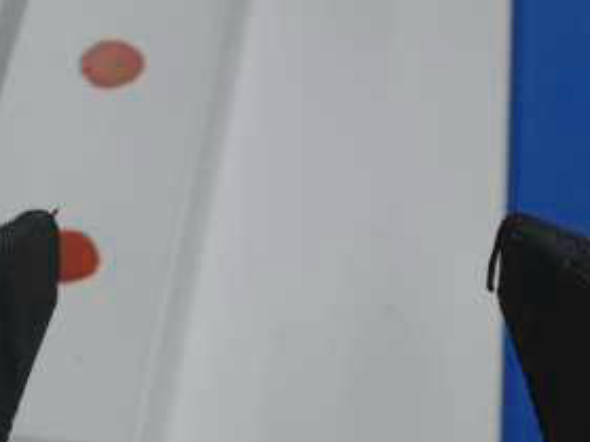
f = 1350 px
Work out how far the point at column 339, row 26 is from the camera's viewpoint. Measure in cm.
~39.8 cm.
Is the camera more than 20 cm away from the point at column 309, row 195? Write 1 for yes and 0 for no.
1
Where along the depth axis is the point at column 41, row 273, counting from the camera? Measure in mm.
~159 mm.
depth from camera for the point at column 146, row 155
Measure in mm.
~349 mm.
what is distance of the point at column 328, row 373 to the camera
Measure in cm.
~33.7 cm.
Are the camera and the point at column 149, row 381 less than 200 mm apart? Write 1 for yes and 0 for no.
0
